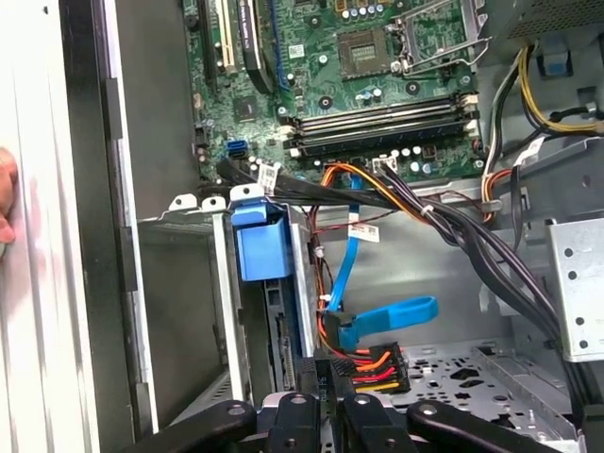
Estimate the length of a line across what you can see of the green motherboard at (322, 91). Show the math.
Physical size ≈ 24.8 cm
Edge pixels: (192, 91), (475, 91)
Apparent size = 475 − 192 = 283 px
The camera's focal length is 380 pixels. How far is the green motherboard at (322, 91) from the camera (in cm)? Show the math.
Depth = focal length × physical size ÷ apparent size = 380 × 24.8 ÷ 283 = 33.3 cm
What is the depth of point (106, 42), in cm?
19.1
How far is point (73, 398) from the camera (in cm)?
37.0
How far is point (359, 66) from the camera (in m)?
0.325
